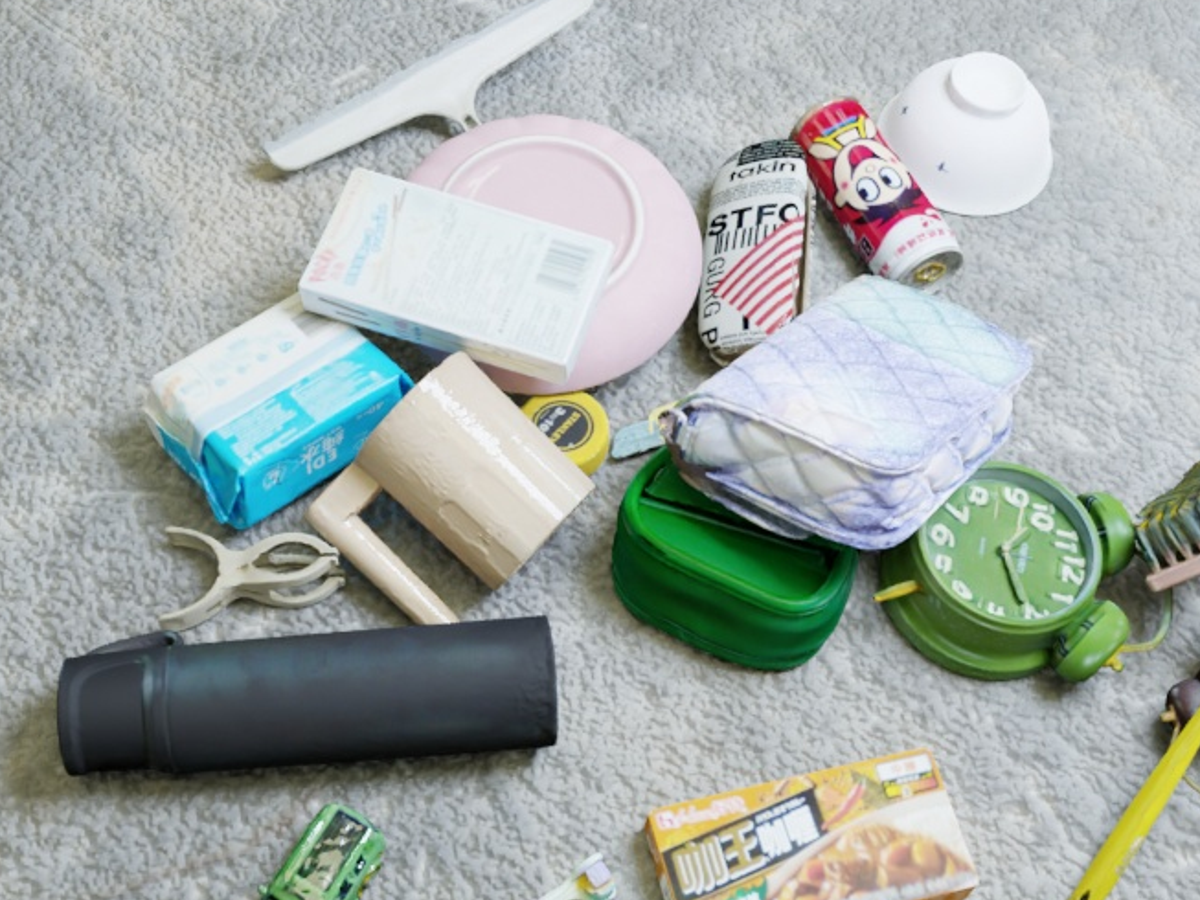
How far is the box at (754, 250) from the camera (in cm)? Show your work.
Edge pixels: (760, 141), (741, 354)
Actual size parallel to the image plane ≈ 13.1 cm
Size in the image = √((760 − 741)² + (354 − 141)²) = 214 px
Focal length ≈ 1690 px
Depth = focal length × actual size / size in the image = 1690 × 13.1 / 214 = 103.5 cm
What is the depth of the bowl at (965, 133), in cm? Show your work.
Edge pixels: (927, 67), (1026, 204)
Actual size parallel to the image plane ≈ 11.0 cm
Size in the image = √((1026 − 927)² + (204 − 67)²) = 169 px
Depth = focal length × actual size / size in the image = 1690 × 11.0 / 169 = 110.0 cm
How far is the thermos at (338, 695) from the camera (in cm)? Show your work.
Edge pixels: (57, 708), (556, 686)
Actual size parallel to the image plane ≈ 25.4 cm
Size in the image = √((556 − 57)² + (708 − 686)²) = 499 px
Depth = focal length × actual size / size in the image = 1690 × 25.4 / 499 = 86.0 cm
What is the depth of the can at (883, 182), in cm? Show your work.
Edge pixels: (817, 107), (931, 285)
Actual size parallel to the image plane ≈ 13.3 cm
Size in the image = √((931 − 817)² + (285 − 107)²) = 211 px
Depth = focal length × actual size / size in the image = 1690 × 13.3 / 211 = 106.5 cm
